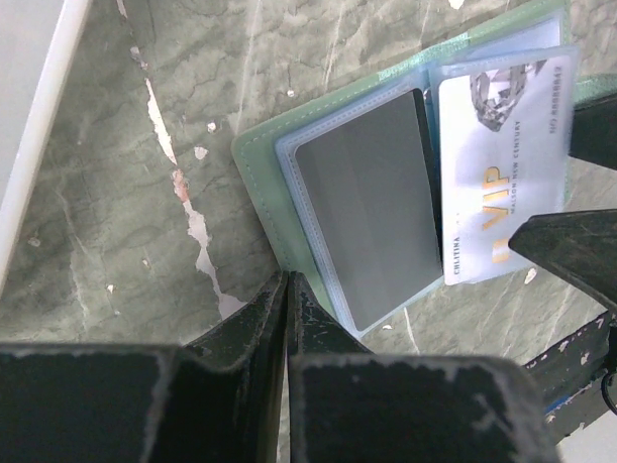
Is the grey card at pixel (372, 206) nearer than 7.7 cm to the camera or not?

No

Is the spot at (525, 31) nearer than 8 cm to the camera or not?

No

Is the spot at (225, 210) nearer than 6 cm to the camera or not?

No

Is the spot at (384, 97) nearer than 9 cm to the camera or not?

No

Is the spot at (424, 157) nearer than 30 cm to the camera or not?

Yes

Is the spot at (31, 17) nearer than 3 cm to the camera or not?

No

